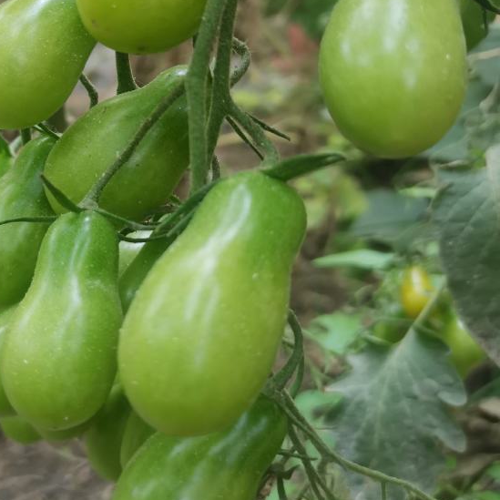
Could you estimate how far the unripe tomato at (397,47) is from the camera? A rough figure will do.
about 0.25 metres
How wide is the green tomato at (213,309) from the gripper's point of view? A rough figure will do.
about 0.03 metres
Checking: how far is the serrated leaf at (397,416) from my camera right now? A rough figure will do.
about 0.44 metres
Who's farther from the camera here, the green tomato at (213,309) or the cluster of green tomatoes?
the cluster of green tomatoes
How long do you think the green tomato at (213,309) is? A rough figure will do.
about 0.05 metres
